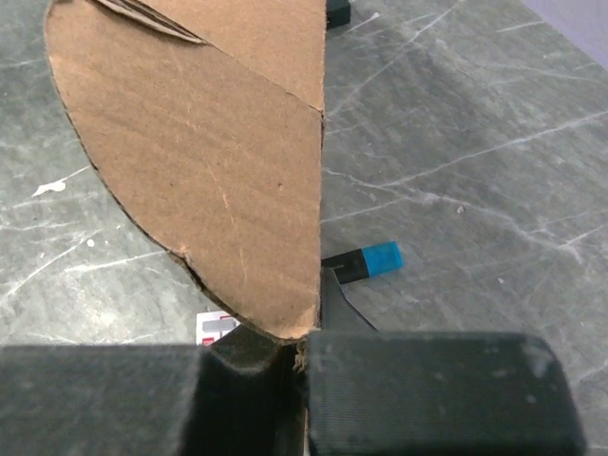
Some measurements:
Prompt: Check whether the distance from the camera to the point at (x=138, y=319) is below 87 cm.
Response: Yes.

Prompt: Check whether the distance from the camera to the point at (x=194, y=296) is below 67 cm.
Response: Yes.

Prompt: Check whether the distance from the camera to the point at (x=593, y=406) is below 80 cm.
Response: Yes.

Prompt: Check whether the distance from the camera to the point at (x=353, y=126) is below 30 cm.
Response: No.

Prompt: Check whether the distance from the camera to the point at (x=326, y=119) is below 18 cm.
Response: No.

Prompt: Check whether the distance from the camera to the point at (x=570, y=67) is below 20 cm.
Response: No.

